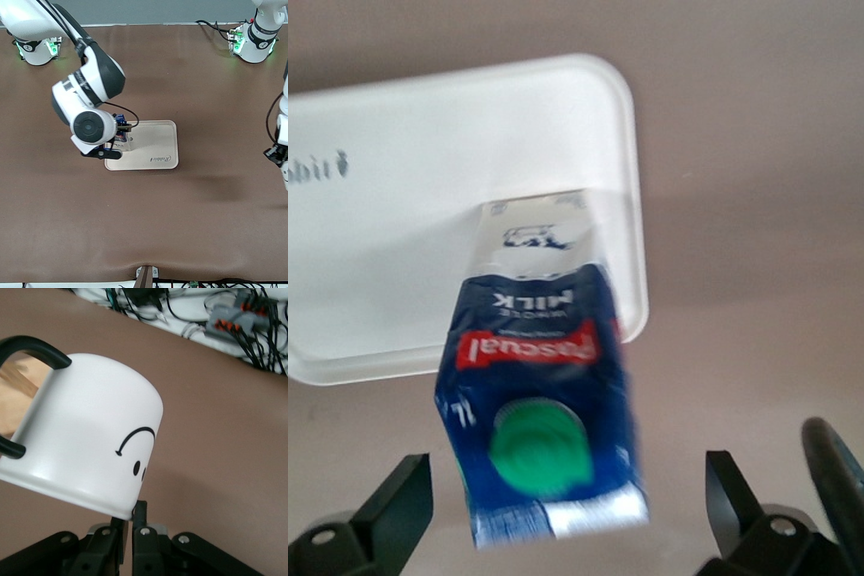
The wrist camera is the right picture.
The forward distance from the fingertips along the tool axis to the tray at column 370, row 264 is 7.7 inches.
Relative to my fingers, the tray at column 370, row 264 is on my left.
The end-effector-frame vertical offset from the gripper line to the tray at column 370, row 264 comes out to 2.2 inches up.
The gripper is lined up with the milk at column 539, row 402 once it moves 0.4 inches to the left and 0.8 inches up.
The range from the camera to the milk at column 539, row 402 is 6.4 inches.
